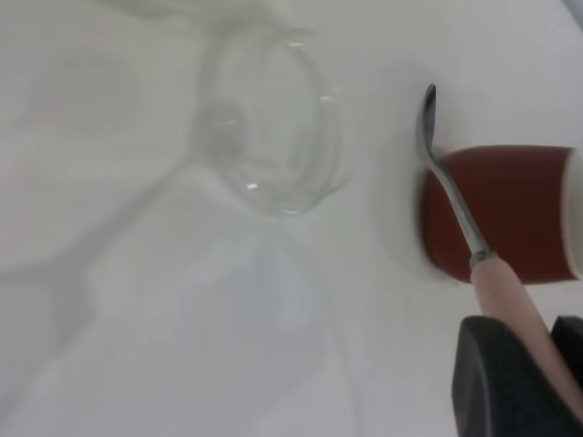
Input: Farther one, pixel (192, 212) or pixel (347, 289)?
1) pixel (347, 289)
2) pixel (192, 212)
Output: 1
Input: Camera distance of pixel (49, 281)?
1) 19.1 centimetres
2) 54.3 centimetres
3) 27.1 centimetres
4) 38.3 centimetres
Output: 1
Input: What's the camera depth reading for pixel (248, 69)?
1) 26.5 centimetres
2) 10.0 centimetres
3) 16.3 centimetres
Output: 1
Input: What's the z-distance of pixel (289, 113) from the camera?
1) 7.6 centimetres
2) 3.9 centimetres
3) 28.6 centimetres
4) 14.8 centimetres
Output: 3
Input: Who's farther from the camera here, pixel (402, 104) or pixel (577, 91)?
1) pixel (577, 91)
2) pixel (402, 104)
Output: 1
